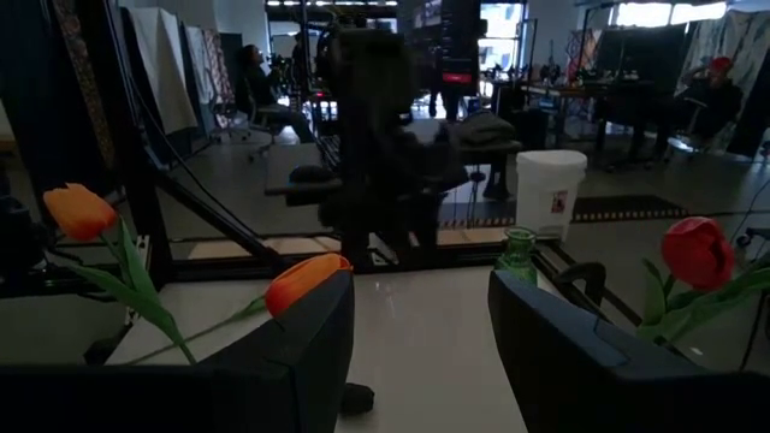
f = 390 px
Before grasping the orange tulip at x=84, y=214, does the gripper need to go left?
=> Yes.
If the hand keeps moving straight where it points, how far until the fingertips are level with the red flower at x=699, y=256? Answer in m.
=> 0.092 m.
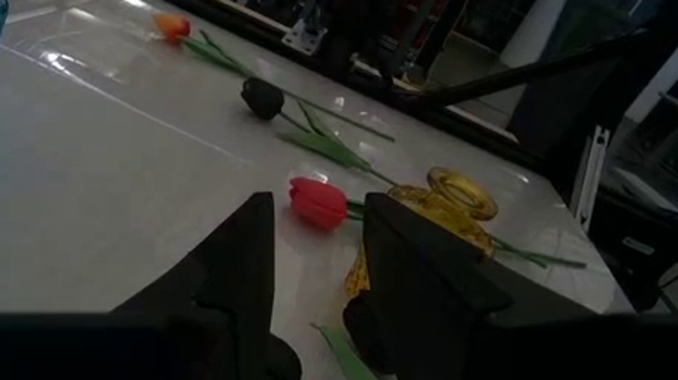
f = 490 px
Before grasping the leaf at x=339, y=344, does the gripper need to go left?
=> No.
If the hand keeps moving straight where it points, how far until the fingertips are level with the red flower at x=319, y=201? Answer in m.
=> 0.233 m.
